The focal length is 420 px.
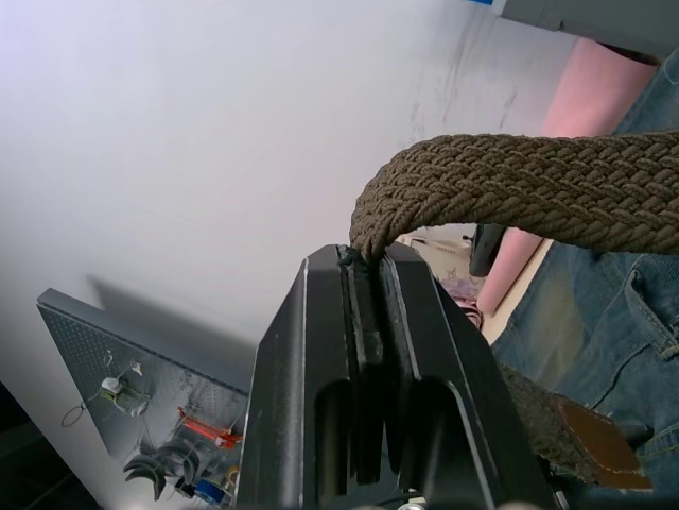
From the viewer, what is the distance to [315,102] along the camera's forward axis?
73.7 cm

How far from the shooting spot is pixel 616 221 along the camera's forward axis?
0.081 metres

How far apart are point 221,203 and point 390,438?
0.918 metres

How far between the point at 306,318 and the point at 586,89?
0.524 meters

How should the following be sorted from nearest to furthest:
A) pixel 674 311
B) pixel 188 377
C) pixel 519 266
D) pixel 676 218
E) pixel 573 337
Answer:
1. pixel 676 218
2. pixel 674 311
3. pixel 573 337
4. pixel 519 266
5. pixel 188 377

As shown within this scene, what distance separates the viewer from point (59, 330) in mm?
1241

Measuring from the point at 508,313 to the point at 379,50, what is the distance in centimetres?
45.1

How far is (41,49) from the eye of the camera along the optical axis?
2.783 feet

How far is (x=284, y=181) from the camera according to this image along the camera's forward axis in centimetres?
85.3

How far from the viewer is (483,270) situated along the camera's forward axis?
26.97 inches

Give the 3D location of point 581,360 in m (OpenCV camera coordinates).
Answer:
(0.210, 0.100, 0.353)

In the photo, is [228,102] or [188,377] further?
[188,377]

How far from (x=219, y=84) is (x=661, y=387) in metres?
0.779

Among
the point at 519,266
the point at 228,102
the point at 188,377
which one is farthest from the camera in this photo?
the point at 188,377

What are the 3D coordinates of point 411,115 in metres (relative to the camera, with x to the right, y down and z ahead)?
(0.121, -0.218, 0.695)

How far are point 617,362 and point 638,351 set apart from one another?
0.079 feet

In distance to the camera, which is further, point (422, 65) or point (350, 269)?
point (422, 65)

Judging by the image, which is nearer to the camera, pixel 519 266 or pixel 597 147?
pixel 597 147

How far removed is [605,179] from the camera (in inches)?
3.23

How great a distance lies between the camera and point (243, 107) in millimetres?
788

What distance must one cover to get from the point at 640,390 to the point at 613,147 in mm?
251

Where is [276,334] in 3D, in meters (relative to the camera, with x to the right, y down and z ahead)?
(-0.010, 0.014, 0.067)

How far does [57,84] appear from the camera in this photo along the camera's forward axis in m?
0.886
